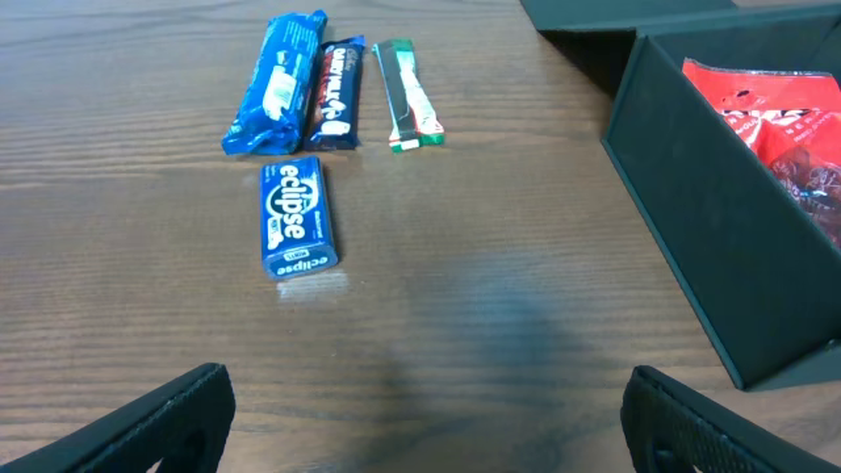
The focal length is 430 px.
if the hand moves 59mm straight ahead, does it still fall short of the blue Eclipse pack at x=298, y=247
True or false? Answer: True.
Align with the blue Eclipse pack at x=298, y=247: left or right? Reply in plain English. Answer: With the gripper as reference, the blue Eclipse pack at x=298, y=247 sits to the left.
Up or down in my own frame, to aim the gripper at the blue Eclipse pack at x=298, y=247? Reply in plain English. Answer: To aim directly at the blue Eclipse pack at x=298, y=247, the end effector must shift, in its own frame, down.
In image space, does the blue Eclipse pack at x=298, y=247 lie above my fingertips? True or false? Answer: True.
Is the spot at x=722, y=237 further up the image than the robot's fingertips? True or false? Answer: True.
